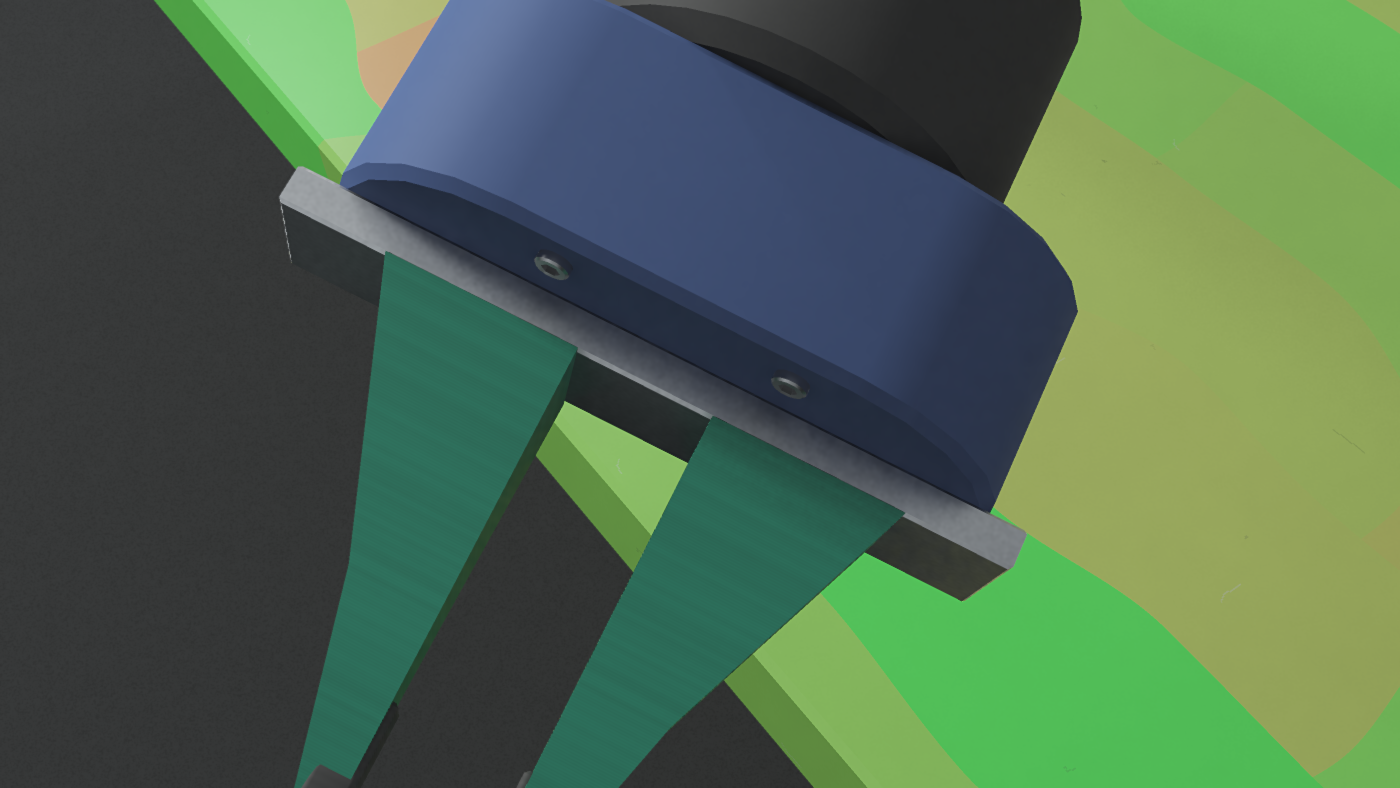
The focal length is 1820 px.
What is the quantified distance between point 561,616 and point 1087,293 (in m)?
0.80

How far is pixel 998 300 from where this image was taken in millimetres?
237

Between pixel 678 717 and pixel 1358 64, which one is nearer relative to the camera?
pixel 678 717

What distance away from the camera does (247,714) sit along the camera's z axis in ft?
3.88

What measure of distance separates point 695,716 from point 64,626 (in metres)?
0.43

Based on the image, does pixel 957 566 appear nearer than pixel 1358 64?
Yes

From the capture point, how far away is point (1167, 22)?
53.8 cm

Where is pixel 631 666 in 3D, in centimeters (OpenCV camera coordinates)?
(-0.9, 3.5, 23.4)

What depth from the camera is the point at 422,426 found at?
237mm

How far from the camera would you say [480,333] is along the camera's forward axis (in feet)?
0.79

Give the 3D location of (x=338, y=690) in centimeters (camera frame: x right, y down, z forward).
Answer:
(-4.5, 3.7, 23.0)

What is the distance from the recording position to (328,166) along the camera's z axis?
0.51m

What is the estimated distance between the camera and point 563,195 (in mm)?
229

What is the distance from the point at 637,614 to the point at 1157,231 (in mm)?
291

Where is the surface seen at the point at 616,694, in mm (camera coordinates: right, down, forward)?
(-11, 38, 233)

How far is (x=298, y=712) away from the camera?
1185 millimetres

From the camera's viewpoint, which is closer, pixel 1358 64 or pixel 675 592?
pixel 675 592

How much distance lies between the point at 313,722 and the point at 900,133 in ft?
0.35

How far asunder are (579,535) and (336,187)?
1038 mm

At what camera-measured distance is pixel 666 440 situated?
258 mm

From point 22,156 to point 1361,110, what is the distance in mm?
1235
